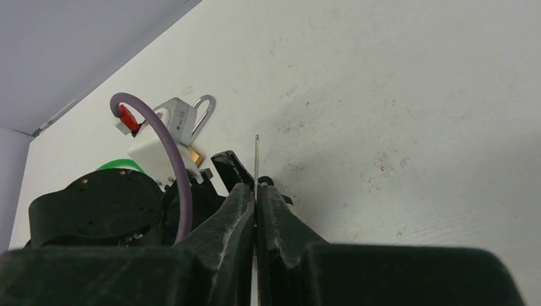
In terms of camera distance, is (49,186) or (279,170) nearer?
(279,170)

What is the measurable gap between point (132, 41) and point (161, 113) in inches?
22.37

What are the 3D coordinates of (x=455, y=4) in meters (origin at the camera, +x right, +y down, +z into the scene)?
(0.199, -0.160, 0.355)

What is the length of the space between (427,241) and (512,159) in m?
0.099

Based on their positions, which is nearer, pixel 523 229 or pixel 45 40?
pixel 523 229

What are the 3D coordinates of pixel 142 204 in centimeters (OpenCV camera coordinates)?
(-7.4, 3.0, 18.9)

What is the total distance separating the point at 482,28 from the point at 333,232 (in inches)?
10.01

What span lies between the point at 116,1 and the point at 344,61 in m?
0.514

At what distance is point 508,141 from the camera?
286mm

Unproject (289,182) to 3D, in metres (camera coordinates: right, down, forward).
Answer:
(0.022, 0.035, 0.392)

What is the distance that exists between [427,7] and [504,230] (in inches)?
9.89

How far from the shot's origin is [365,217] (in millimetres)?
329

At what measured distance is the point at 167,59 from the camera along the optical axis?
2.121 feet

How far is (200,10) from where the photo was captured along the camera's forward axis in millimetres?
645

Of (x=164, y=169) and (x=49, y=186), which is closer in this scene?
(x=164, y=169)

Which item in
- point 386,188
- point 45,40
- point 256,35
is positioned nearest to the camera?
point 386,188

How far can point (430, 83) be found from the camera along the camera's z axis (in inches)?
13.42

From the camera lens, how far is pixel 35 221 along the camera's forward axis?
16.4 centimetres

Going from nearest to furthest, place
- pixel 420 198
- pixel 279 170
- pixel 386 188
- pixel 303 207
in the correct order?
pixel 420 198 < pixel 386 188 < pixel 303 207 < pixel 279 170

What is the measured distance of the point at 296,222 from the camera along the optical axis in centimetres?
9.8

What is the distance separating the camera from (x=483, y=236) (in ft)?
0.894

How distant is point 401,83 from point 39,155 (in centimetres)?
89.2

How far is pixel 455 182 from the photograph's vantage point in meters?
0.297
